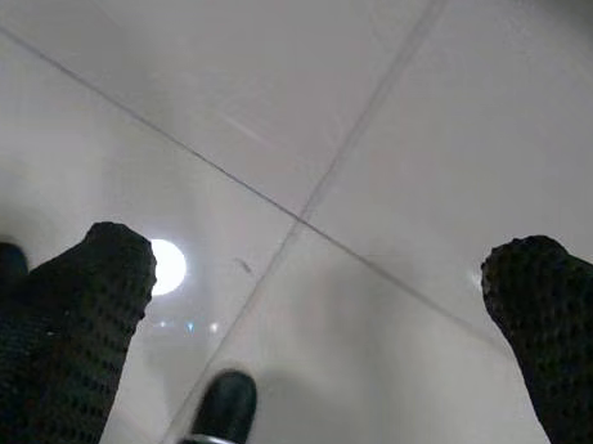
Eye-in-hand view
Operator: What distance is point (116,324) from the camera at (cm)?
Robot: About 8.4cm from the camera.
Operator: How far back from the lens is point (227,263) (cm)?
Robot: About 61.4cm from the camera.
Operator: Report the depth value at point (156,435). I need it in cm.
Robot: The camera is 57.9cm from point (156,435).
